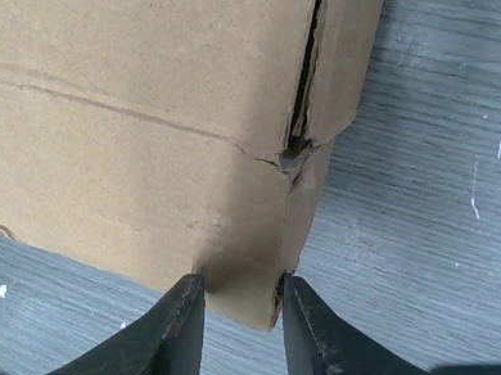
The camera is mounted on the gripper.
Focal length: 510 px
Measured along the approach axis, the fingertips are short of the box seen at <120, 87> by 3.0 centimetres.
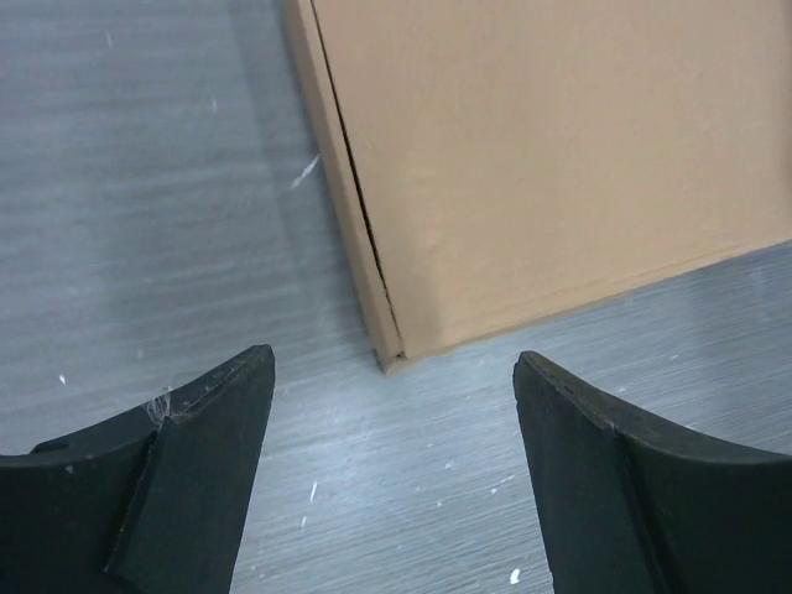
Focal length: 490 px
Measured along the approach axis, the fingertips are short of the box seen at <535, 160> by 10.9 centimetres.
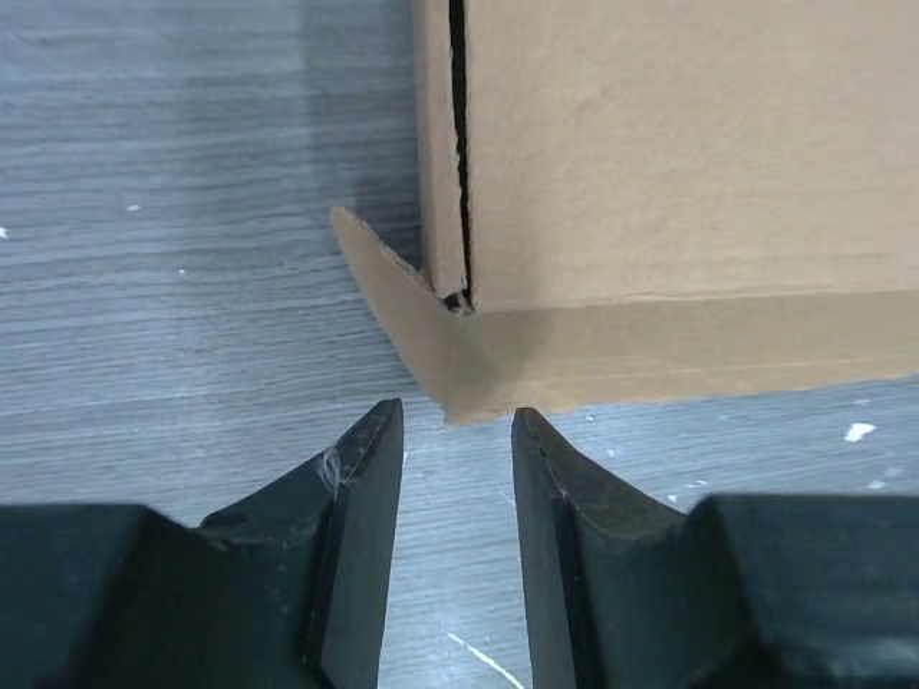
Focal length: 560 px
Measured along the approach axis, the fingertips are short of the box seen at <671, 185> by 2.4 centimetres.
